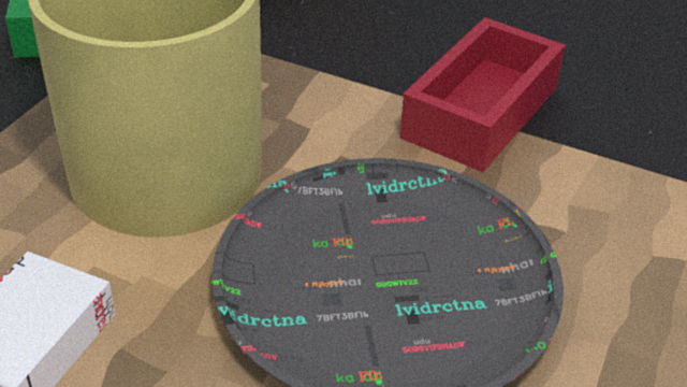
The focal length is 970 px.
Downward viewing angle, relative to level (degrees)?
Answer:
41
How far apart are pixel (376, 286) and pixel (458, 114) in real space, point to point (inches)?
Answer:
4.2
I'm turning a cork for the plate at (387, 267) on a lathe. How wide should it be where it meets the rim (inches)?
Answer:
5.7
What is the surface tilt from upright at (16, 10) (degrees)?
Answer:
90
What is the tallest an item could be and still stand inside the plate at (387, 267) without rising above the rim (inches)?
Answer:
0.4
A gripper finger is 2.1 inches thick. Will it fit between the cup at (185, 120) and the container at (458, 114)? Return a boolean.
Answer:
True
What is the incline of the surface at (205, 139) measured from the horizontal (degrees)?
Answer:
89
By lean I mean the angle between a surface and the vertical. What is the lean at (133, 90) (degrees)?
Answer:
0
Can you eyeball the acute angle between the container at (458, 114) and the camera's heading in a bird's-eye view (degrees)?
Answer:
31
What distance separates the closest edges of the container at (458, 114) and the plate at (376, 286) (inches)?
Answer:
0.9
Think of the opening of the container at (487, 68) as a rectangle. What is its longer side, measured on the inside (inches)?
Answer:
3.1
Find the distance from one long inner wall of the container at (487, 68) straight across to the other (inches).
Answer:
1.4
